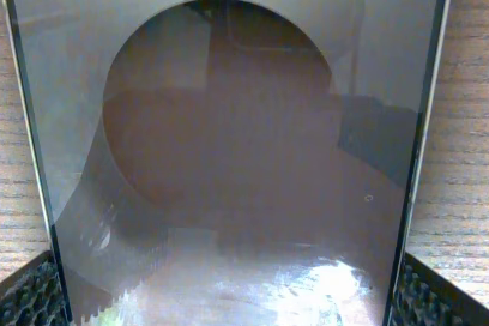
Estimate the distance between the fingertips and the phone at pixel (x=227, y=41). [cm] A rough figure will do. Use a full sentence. The gap between the jaw tips and the phone at pixel (x=227, y=41) is about 6 cm.
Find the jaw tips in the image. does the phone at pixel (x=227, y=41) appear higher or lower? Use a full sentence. The phone at pixel (x=227, y=41) is higher in the image.
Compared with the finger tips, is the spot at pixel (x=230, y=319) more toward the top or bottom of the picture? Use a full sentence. The spot at pixel (x=230, y=319) is closer to the bottom edge than the finger tips.
